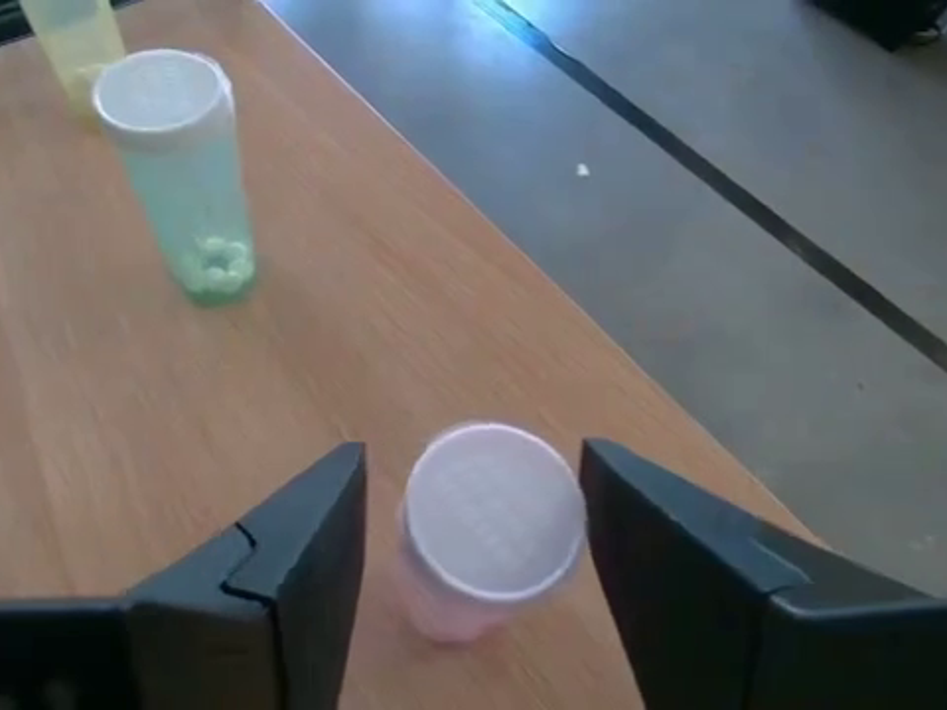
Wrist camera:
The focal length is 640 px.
From this vantage point, how far off is the white cap located at (162,89)?
A: 0.134 m
B: 0.062 m

A

would the white cap located at (162,89) be more than 0.055 m across
A: No
B: Yes

A

